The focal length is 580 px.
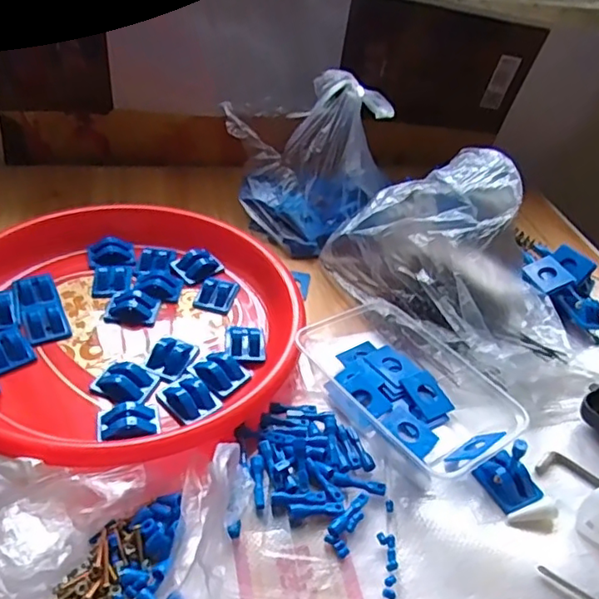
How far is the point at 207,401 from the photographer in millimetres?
448

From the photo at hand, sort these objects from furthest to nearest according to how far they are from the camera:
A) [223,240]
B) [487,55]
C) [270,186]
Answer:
[487,55] → [270,186] → [223,240]

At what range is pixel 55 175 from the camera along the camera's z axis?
2.387ft

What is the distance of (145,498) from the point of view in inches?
14.98

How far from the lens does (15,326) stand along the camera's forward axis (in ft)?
1.609

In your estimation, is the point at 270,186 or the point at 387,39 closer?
the point at 270,186

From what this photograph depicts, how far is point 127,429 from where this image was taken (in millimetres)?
414

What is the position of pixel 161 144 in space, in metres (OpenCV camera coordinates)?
(-0.177, -0.200, 0.754)

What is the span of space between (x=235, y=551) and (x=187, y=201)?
0.431 meters

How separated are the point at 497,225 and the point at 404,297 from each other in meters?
0.103

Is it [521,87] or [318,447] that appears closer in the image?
[318,447]

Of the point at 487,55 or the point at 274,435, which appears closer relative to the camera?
the point at 274,435

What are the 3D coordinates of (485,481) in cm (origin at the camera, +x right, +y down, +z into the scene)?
(13.7, 13.4, 43.0)

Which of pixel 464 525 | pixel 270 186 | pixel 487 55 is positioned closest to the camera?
pixel 464 525

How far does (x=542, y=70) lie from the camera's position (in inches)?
29.02

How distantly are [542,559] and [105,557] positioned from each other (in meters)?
0.280

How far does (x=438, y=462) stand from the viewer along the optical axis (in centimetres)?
44.1

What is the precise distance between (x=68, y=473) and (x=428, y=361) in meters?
0.301

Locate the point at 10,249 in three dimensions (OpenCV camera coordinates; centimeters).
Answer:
(-26.4, -4.6, 53.4)

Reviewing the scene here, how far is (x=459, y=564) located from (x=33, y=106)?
0.677 m

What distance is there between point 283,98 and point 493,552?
1.876 ft

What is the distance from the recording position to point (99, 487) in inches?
14.28

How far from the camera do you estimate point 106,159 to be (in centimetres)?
76.2
